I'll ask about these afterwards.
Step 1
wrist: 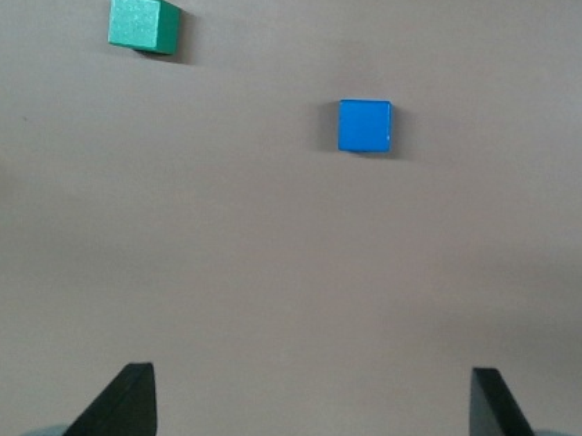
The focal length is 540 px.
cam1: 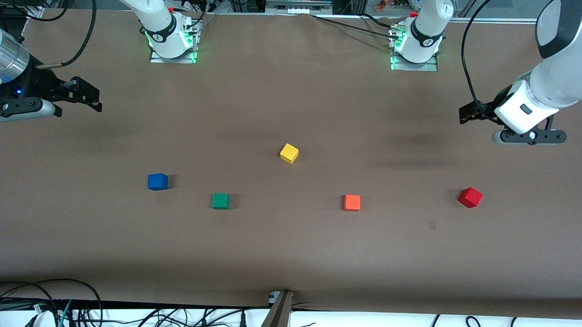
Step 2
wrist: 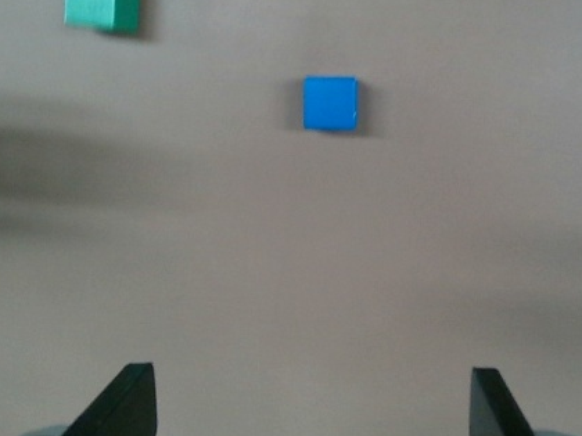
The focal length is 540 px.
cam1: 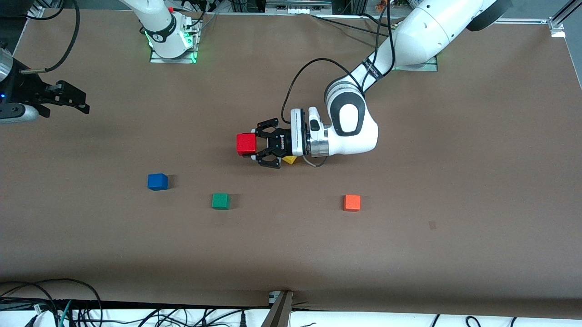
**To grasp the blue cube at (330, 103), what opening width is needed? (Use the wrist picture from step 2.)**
2.1 inches

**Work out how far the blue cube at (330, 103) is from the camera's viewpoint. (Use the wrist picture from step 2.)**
20.2 inches

